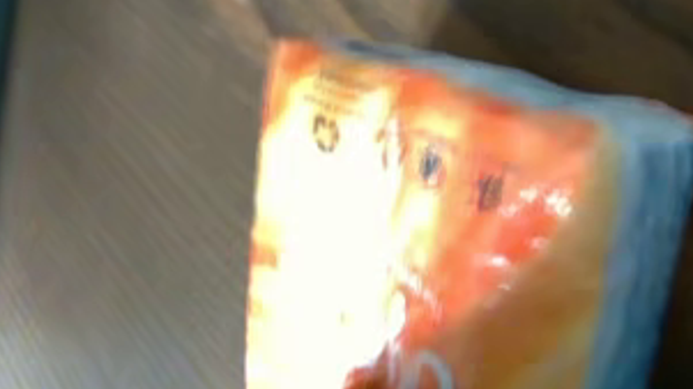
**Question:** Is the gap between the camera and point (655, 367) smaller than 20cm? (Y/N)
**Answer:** Y

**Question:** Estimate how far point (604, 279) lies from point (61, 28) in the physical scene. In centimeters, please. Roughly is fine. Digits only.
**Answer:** 19

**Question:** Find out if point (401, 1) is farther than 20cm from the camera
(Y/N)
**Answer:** N

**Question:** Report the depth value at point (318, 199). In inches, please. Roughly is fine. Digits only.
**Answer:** 4

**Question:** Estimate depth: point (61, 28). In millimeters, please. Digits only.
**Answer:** 218

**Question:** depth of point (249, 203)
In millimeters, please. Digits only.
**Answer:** 158

